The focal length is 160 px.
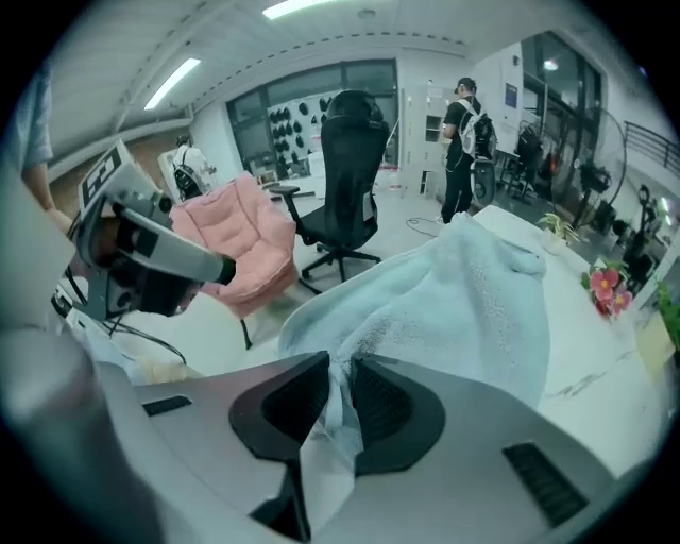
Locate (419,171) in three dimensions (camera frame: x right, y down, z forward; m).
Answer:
(1.266, -1.691, 2.188)

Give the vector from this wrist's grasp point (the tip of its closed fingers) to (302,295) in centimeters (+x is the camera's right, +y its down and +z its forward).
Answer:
(-28.4, 9.9, 107.4)

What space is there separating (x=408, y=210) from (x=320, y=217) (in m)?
1.595

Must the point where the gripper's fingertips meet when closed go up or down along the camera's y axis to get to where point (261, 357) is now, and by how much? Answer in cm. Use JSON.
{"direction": "down", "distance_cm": 44.6}

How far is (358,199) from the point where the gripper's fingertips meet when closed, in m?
0.861

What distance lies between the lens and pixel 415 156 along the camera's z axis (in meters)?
2.055

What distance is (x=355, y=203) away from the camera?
83.4 centimetres

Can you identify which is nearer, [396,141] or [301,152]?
[396,141]

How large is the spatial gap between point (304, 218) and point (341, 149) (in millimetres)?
518

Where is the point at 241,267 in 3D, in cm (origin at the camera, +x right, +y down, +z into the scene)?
(-59.3, -5.0, 86.9)

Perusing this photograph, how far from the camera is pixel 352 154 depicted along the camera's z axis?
634mm

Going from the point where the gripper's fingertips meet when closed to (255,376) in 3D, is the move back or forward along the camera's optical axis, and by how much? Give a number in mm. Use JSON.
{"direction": "back", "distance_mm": 39}

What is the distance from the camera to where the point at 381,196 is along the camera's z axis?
2542 mm

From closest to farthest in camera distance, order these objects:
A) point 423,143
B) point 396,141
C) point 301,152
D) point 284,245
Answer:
point 284,245 < point 423,143 < point 396,141 < point 301,152

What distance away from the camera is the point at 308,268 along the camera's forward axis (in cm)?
129.6

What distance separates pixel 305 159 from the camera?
114.03 inches

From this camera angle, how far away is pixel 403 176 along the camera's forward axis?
7.599ft

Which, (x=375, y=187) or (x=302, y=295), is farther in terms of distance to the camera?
(x=375, y=187)

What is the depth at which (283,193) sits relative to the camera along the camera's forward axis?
79.5cm

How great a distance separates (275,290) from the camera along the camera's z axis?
2.958ft

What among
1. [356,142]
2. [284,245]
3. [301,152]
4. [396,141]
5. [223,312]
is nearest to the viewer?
[356,142]

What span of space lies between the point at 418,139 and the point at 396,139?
1.988ft

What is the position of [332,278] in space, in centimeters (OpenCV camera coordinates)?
(-7.3, 2.7, 128.4)

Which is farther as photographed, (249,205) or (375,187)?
(375,187)

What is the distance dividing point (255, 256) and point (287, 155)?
3192mm

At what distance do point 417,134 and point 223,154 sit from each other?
391.2 centimetres

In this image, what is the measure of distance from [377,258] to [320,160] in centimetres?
232.0
